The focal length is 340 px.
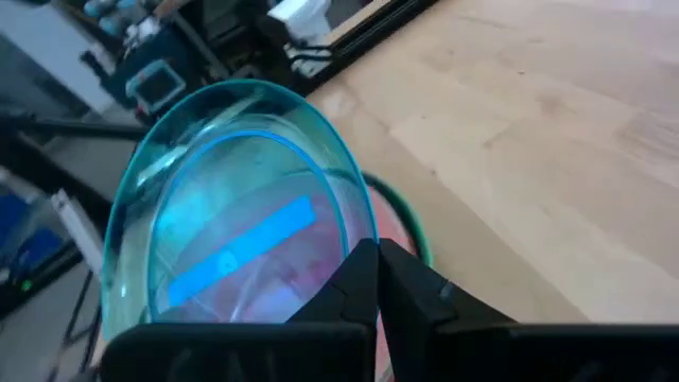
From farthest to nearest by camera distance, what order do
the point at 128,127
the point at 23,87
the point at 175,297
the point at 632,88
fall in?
the point at 23,87 > the point at 128,127 > the point at 632,88 > the point at 175,297

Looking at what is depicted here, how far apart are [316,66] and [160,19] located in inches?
87.09

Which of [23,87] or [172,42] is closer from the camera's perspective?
[172,42]

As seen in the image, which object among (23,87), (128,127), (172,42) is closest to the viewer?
(128,127)

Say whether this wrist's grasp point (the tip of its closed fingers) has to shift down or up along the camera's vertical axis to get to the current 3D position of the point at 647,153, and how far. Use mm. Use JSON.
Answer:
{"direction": "up", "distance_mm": 44}

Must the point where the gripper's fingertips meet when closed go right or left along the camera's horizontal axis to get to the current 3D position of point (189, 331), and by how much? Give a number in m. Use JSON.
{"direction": "left", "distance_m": 0.026}

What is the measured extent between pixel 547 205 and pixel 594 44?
0.18 meters

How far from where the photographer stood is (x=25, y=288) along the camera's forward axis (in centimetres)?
56.6

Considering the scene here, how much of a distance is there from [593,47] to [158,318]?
38.7cm

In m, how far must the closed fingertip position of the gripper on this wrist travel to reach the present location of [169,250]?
0.11

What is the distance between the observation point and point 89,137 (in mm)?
465

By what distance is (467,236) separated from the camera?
0.804ft

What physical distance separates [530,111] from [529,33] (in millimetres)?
126

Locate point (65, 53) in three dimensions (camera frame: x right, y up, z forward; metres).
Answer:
(-2.827, 1.430, 3.469)

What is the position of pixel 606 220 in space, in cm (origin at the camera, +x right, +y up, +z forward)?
(16.0, -1.6, 20.5)

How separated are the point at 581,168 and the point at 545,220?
0.157 ft

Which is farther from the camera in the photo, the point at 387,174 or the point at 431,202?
the point at 387,174

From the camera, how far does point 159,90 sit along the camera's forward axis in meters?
2.28

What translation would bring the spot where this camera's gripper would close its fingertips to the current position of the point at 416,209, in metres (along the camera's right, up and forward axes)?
(0.051, 0.005, 0.175)

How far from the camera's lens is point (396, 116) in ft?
1.26

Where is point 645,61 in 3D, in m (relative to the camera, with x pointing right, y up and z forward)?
(0.236, 0.103, 0.264)

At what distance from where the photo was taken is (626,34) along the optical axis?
0.952 ft

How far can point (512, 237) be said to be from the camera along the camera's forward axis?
228 millimetres

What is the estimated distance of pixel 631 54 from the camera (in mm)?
274

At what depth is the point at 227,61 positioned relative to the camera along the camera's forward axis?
1.585ft

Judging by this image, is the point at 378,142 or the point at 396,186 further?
the point at 378,142

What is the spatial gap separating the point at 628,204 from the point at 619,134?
0.06 metres
